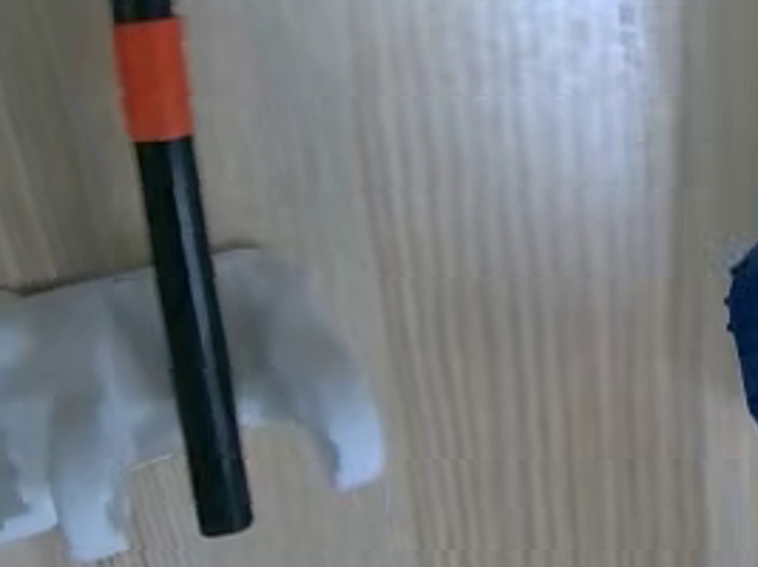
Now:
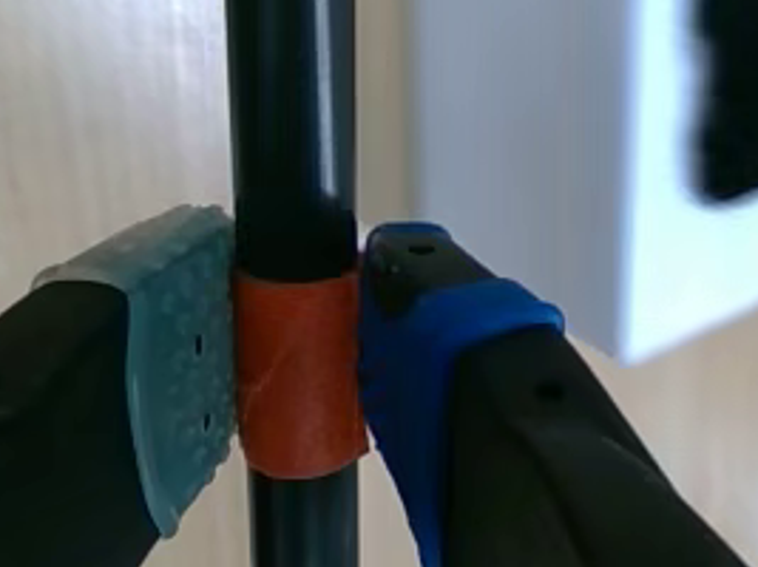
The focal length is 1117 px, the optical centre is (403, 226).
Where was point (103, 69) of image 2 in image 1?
[527, 265]
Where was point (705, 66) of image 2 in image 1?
out of view
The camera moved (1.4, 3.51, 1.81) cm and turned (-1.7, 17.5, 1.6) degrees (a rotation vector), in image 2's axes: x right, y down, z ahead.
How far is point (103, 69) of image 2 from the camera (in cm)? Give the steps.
Match in image 1: (527, 265)
Lens distortion: small
Without the rotation = (527, 265) rotated by (1.7, -17.5, -1.6) degrees = (183, 233)
Disparity in y = 233 − 69 = 164 px
Pixels from centre = 233 − 226 = 7 px
Depth = (focal length × move down − pixels from centre × move ahead) ÷ disparity = (1117 × 3.51 − 7 × 1.81) ÷ 164 = (3920.67 − 12.67) ÷ 164 = 3908 ÷ 164 = 23.8 cm
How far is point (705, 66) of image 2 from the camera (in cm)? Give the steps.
Match in image 1: out of view, so can't triangulate
Depth ≈ 22.3 cm
